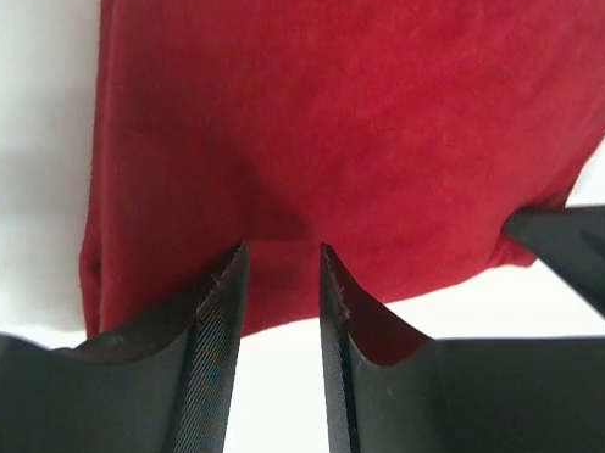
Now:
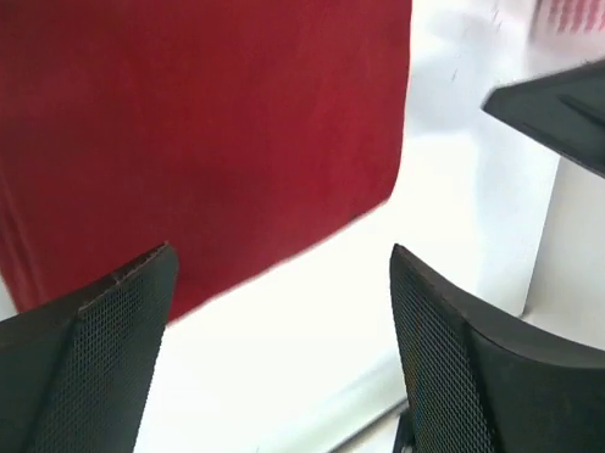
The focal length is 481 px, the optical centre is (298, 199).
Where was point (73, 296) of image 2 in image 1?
on the gripper
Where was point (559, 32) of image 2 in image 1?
out of view
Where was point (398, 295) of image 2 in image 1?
on the gripper
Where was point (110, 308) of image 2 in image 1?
on the gripper
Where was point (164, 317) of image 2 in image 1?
on the gripper
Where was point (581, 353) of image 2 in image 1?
on the gripper
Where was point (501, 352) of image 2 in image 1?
on the gripper
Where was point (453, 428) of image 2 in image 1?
on the gripper
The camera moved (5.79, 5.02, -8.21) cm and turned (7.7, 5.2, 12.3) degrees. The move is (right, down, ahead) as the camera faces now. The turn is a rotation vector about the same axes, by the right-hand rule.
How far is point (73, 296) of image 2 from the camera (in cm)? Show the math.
In image 1: it moves with the camera, so can't triangulate
Estimated depth ~ 10.1 cm
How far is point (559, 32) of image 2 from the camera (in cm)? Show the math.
In image 1: out of view, so can't triangulate
Estimated depth ~ 48.9 cm
